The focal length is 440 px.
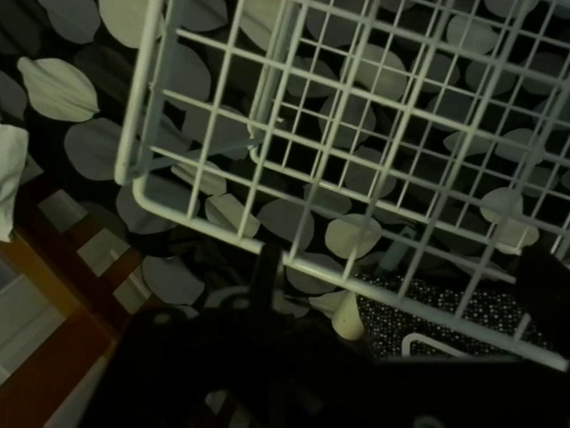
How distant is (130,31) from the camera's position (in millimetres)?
588

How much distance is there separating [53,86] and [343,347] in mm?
690

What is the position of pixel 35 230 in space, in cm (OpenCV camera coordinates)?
(-39.9, 2.7, 73.0)

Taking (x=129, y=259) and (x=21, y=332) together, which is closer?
(x=129, y=259)

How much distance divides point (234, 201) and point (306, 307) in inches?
9.01

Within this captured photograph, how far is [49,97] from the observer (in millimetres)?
660

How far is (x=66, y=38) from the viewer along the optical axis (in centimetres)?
61.8

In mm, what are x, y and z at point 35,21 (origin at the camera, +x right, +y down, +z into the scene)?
(-338, -263, 621)

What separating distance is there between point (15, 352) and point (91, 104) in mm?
1091

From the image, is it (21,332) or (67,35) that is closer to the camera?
(67,35)

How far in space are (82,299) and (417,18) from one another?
0.665 metres

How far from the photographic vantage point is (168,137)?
2.156 ft

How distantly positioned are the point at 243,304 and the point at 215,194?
23.51 inches

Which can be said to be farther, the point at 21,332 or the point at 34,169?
the point at 21,332

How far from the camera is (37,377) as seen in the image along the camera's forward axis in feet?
2.264

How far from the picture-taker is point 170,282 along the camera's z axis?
0.746 metres

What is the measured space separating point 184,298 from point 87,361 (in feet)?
0.597

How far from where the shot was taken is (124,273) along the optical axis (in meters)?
0.847

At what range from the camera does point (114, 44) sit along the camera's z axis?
60.2 cm

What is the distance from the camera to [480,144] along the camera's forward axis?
533mm

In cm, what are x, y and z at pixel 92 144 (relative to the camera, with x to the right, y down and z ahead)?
(-28.4, -10.3, 67.0)

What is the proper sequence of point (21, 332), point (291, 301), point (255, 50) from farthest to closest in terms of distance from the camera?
1. point (21, 332)
2. point (291, 301)
3. point (255, 50)

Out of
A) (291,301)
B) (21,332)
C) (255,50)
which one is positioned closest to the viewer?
(255,50)
